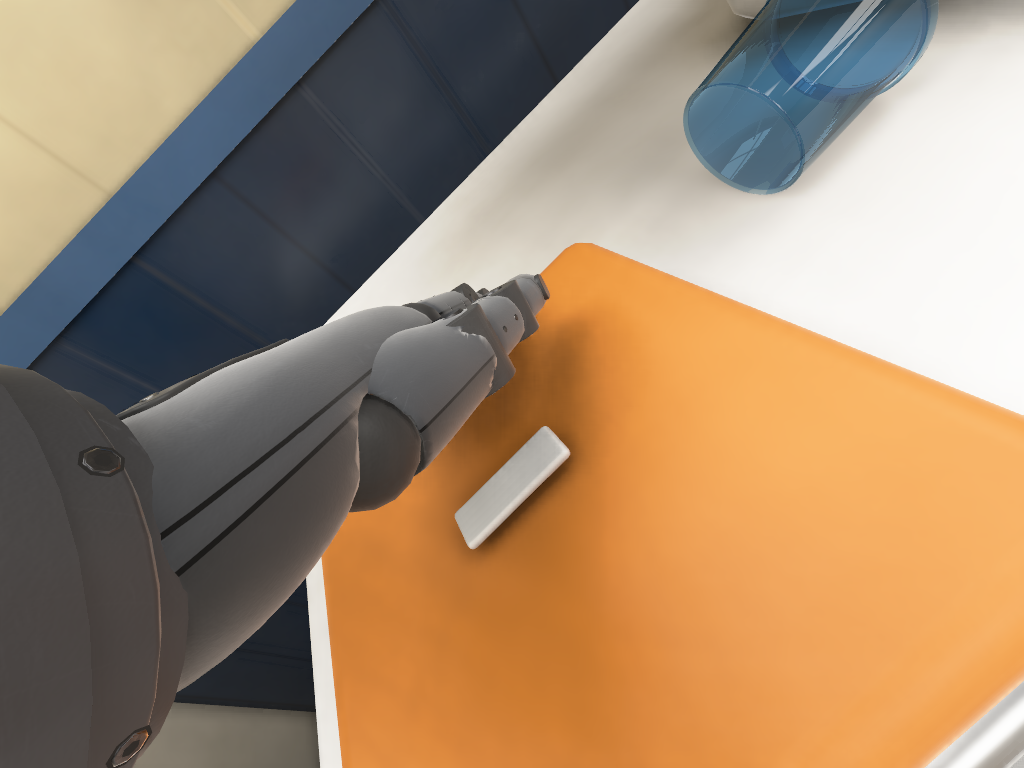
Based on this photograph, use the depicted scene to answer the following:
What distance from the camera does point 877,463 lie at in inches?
4.15

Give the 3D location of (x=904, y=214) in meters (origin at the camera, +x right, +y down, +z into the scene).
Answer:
(0.201, -0.087, 0.223)

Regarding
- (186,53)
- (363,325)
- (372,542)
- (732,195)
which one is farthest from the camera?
(186,53)

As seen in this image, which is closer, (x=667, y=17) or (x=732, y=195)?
(x=732, y=195)

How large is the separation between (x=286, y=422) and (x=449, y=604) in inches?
4.49

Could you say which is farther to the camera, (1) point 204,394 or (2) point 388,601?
(2) point 388,601

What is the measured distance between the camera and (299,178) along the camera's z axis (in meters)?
0.704

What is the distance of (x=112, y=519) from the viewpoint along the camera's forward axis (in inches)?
1.78

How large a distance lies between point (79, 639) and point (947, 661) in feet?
0.437

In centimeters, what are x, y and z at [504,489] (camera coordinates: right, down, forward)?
(-0.3, 3.8, 15.8)

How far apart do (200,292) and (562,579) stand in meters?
0.816

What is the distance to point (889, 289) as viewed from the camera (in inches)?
8.14

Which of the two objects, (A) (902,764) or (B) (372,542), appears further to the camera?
(B) (372,542)

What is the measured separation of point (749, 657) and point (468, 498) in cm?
10.7

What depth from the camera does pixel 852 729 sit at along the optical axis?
8.5 centimetres

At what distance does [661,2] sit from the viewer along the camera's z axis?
0.583 meters

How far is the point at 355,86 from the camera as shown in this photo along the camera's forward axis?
2.229ft

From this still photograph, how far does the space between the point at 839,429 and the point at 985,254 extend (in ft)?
0.526

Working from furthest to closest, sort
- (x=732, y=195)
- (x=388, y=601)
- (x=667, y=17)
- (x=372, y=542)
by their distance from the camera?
(x=667, y=17) > (x=732, y=195) > (x=372, y=542) > (x=388, y=601)

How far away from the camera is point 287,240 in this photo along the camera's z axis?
0.737 metres

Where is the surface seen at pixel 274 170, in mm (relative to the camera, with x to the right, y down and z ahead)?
(-374, -336, 685)

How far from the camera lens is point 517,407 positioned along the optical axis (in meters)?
0.190

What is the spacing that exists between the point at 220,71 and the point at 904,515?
84.9 centimetres
